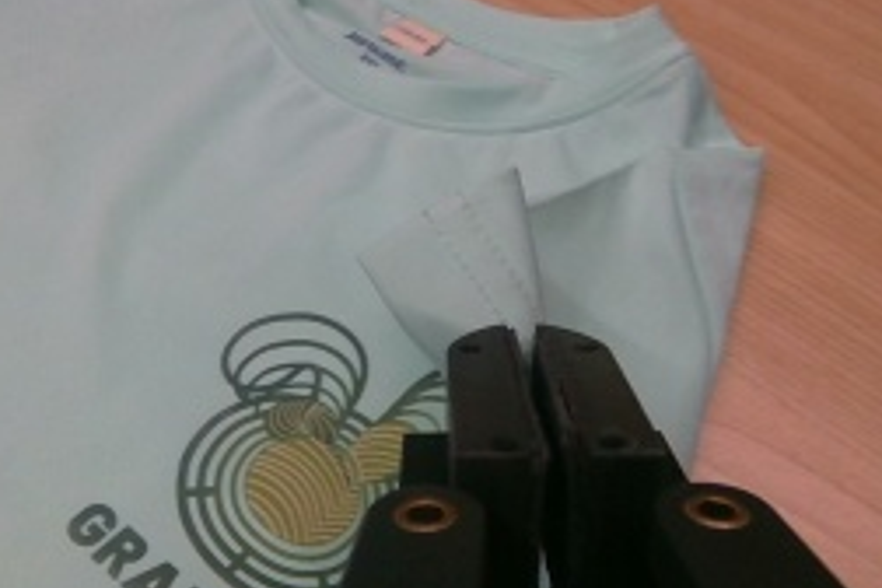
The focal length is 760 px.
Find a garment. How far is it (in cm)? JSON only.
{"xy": [124, 218], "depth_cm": 19.3}
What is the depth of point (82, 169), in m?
0.200
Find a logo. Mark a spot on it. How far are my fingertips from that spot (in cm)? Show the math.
Where the fingertips would meet: pixel (510, 380), depth ≈ 11.2 cm
Logo: pixel (288, 467), depth ≈ 16.3 cm
Ahead = object depth - fingertip depth = 16.3 - 11.2 = 5.1 cm
Right of the fingertips ≈ -4.3 cm
Down from the fingertips ≈ 2.2 cm
Total distance = sqrt(ahead^2 + right^2 + down^2) = sqrt(5.1^2 + (-4.3)^2 + 2.2^2) = 7.0 cm
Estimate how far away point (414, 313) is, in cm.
15.3
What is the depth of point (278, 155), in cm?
20.4
